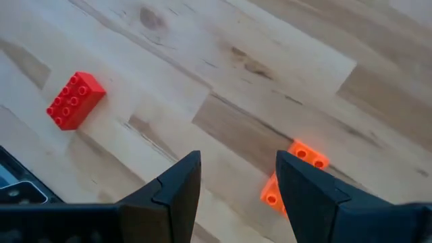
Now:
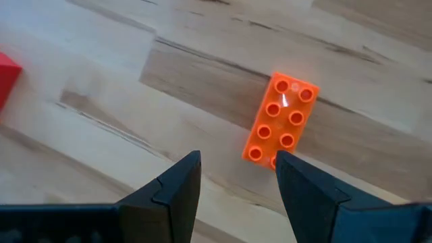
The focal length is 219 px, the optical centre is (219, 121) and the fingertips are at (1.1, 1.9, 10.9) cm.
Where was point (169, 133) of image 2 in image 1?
[206, 165]
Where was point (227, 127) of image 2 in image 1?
[253, 171]
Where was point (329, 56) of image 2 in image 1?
[343, 135]
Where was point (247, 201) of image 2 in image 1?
[258, 233]
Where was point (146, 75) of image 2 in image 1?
[198, 118]
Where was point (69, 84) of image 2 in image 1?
[137, 111]
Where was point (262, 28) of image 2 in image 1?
[294, 102]
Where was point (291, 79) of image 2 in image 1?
[309, 150]
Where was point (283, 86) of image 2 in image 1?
[302, 154]
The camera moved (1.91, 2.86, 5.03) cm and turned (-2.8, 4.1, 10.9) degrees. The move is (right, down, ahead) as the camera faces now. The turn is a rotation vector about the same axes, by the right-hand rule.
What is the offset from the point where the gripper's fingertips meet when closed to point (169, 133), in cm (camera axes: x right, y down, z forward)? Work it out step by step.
Match in image 1: (206, 165)
Lens distortion: small
With the camera's turn undone = (206, 165) rotated by (2.8, -4.1, -10.9) degrees = (198, 157)
Disparity in x = 198 - 169 = 29 px
Pixels from centre = 198 - 219 = -21 px
Depth = (focal length * move right - pixels from centre * move ahead) / disparity = (219 * 1.91 - (-21) * 5.03) / 29 = (418.29 - (-105.63)) / 29 = 523.92 / 29 = 18.1 cm
Right of the camera = (x - centre x) * depth / focal length = (169 - 219) * 18.1 / 219 = -4.1 cm
Down from the camera = (y - centre y) * depth / focal length = (133 - 121) * 18.1 / 219 = 1.0 cm
Offset = (right, down, depth) - fingertips = (-4.1, 1.0, 18.1) - (1.1, 1.9, 10.9) = (-5.2, -0.9, 7.2) cm
Would the fingertips close on that exact spot? no
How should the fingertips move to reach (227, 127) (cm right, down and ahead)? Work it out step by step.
Match in image 1: (253, 171)
Lens distortion: small
With the camera's turn undone = (253, 171) rotated by (2.8, -4.1, -10.9) degrees = (245, 154)
Disparity in y = 154 - 127 = 27 px
Pixels from centre = 154 - 121 = 33 px
Depth = (focal length * move down - pixels from centre * move ahead) / disparity = (219 * 2.86 - 33 * 5.03) / 27 = (626.34 - 165.99) / 27 = 460.35 / 27 = 17.1 cm
Right of the camera = (x - centre x) * depth / focal length = (227 - 219) * 17.1 / 219 = 0.6 cm
Down from the camera = (y - centre y) * depth / focal length = (127 - 121) * 17.1 / 219 = 0.5 cm
Offset = (right, down, depth) - fingertips = (0.6, 0.5, 17.1) - (1.1, 1.9, 10.9) = (-0.5, -1.4, 6.2) cm
Would the fingertips close on that exact spot? no
